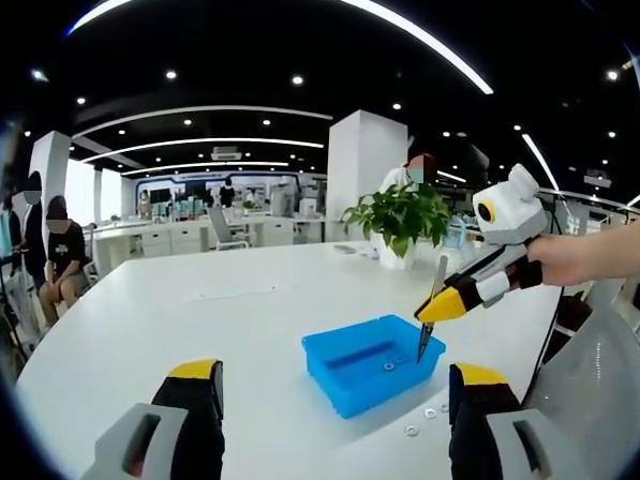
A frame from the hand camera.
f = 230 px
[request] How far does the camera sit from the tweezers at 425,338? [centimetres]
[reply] 20.5 centimetres.
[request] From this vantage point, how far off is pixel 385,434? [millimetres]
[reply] 170 millimetres.
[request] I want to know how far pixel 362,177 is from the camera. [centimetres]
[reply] 318.5 centimetres.
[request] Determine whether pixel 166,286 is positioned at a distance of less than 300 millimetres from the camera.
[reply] No.
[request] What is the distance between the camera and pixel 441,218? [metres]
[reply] 0.699 metres.
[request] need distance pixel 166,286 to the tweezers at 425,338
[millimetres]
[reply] 702 millimetres.
